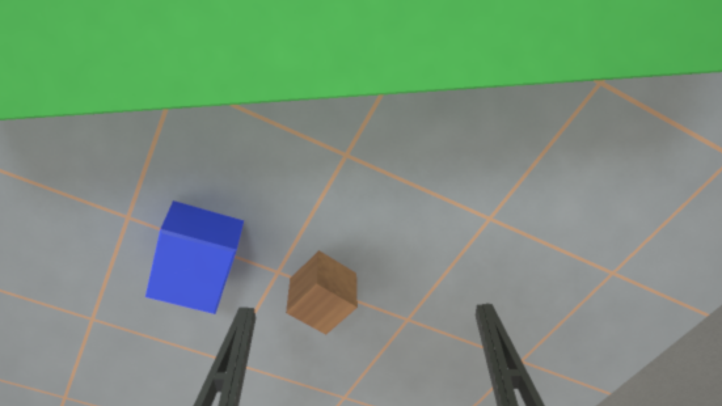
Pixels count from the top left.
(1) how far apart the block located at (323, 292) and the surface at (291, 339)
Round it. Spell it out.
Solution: five centimetres
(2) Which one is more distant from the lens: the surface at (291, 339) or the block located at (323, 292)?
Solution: the surface at (291, 339)
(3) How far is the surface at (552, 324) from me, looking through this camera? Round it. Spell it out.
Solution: twenty-two centimetres
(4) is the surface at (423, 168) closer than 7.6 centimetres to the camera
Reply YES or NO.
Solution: NO
